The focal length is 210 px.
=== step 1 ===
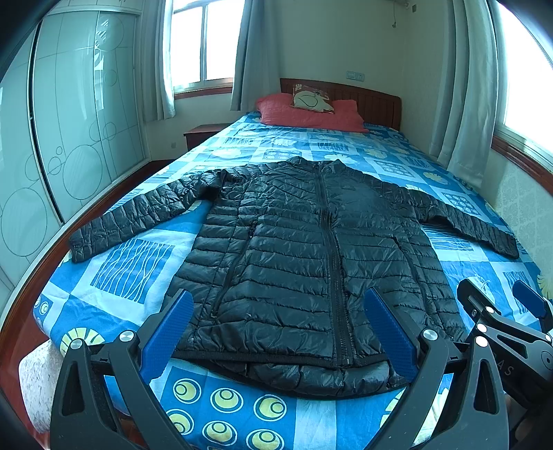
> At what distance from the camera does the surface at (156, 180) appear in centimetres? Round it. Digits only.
63
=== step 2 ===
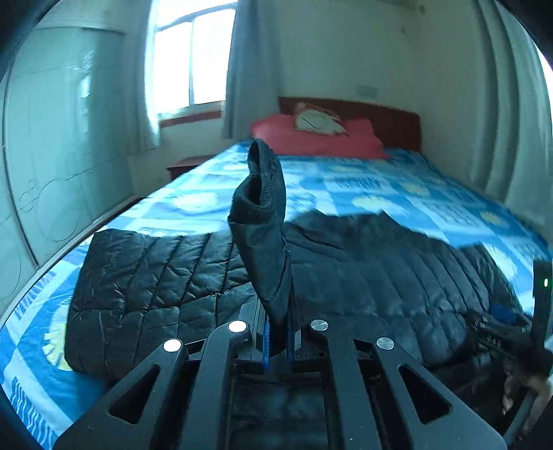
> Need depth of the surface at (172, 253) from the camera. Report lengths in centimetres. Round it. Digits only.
30
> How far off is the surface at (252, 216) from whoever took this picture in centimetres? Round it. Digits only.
6
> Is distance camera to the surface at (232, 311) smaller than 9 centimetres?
no
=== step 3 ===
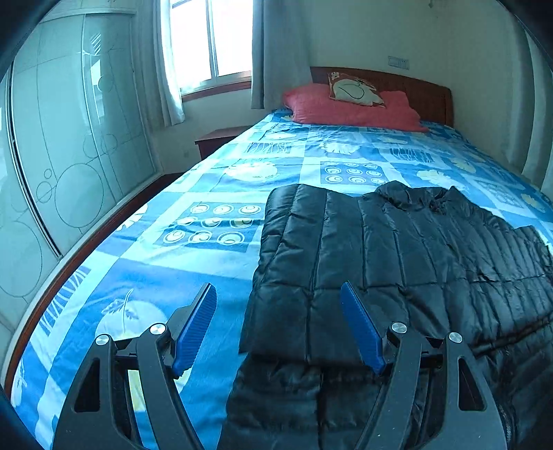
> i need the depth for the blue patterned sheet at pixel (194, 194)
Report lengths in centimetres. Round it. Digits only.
43
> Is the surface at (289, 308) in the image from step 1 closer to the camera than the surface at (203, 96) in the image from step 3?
yes
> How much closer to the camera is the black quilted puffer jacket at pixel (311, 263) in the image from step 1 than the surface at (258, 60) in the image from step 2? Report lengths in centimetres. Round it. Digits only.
85
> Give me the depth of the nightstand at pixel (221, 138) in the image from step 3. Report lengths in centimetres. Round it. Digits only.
133
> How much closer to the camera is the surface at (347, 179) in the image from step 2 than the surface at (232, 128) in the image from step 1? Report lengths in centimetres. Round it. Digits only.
58
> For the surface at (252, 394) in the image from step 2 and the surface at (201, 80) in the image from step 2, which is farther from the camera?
surface at (201, 80) in the image from step 2
